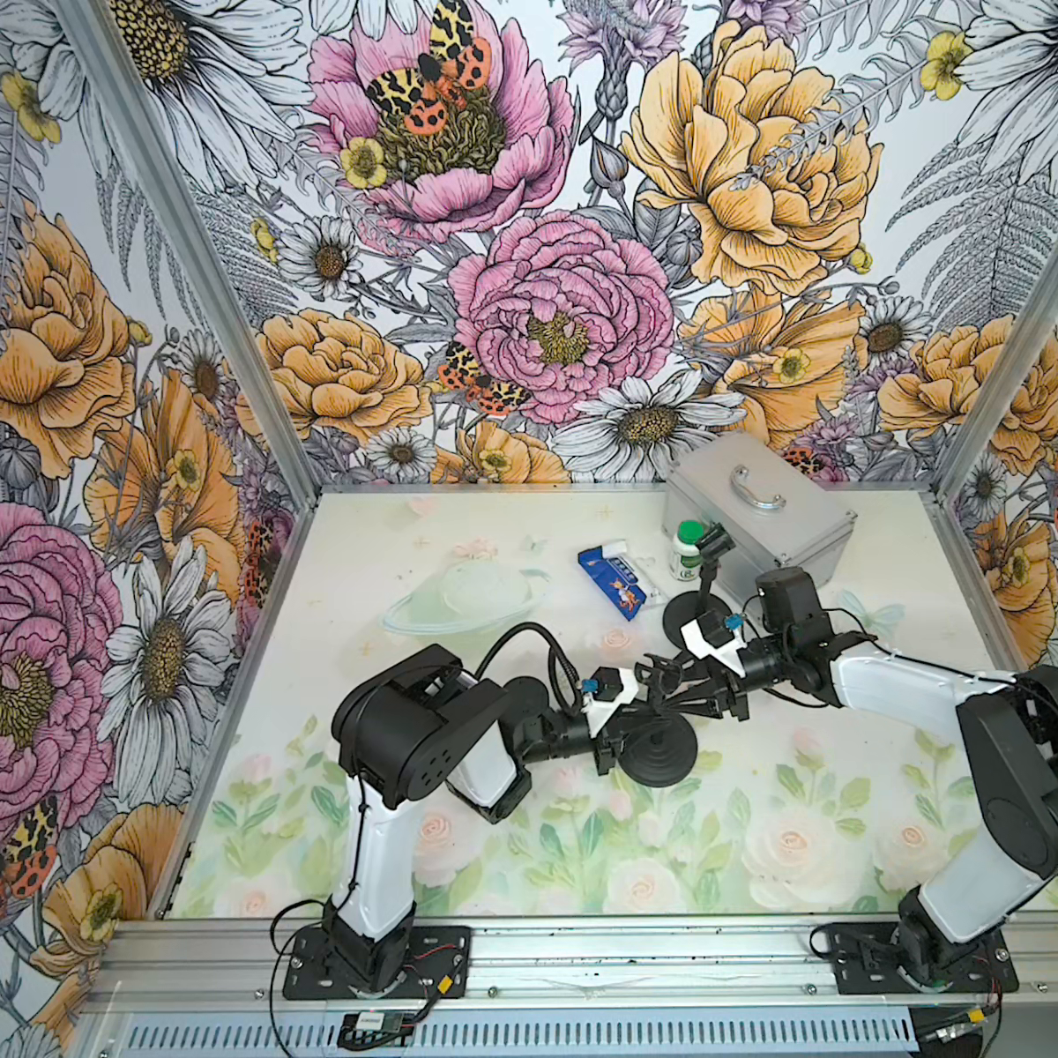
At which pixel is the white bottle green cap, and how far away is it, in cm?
(684, 563), 107.2 cm
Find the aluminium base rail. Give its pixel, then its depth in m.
(741, 964), 0.768 m
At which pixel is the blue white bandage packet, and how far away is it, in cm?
(610, 564), 107.9 cm
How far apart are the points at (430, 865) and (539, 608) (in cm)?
39.9
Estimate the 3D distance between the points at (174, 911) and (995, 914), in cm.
88.5
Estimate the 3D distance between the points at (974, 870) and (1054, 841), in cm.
13.9
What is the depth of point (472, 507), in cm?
122.4
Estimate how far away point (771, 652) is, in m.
0.78
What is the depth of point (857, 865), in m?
0.82
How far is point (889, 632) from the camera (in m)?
1.04
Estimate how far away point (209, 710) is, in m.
0.97
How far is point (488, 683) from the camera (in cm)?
60.2
